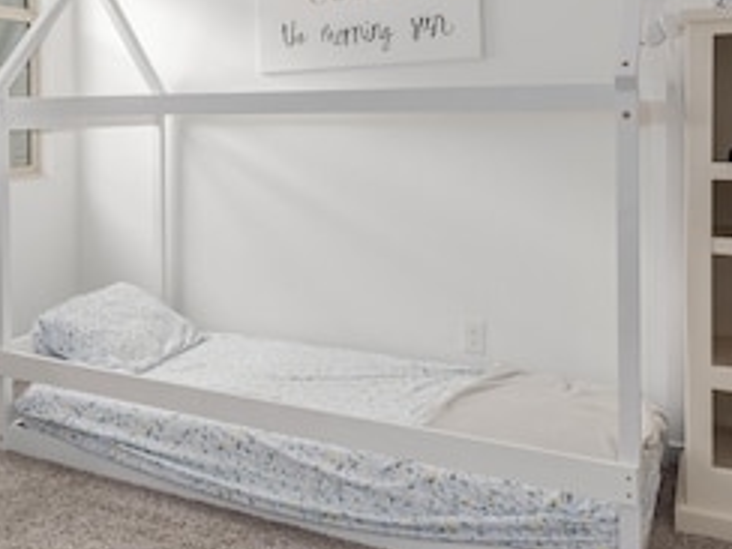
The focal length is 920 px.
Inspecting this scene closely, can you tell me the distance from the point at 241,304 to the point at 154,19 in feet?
4.01

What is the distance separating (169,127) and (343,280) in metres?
0.93

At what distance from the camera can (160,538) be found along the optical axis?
2411 millimetres

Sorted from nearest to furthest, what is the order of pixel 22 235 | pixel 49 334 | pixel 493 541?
pixel 493 541, pixel 49 334, pixel 22 235

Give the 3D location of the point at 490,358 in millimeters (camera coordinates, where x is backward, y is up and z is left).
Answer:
(-3333, -262, -382)

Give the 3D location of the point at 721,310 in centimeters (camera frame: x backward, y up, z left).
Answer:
(-303, -8, -100)

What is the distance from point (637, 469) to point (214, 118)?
204cm

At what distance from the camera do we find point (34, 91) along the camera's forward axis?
3.66 meters

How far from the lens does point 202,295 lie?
370 cm

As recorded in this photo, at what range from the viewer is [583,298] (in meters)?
3.19

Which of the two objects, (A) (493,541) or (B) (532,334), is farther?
(B) (532,334)

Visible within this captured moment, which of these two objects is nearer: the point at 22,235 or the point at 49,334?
the point at 49,334

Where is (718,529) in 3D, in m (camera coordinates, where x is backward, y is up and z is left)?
(-2.67, -0.61, -0.83)

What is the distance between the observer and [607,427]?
270cm

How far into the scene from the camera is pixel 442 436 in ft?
7.52

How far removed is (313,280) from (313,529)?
3.89 feet

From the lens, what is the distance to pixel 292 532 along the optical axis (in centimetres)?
252

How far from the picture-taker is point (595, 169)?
10.2ft

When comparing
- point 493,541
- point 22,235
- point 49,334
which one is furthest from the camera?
point 22,235

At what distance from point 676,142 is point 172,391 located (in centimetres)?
165

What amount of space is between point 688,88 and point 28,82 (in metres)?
2.54

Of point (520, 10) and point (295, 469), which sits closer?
point (295, 469)

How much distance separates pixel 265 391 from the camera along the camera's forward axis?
9.57 feet
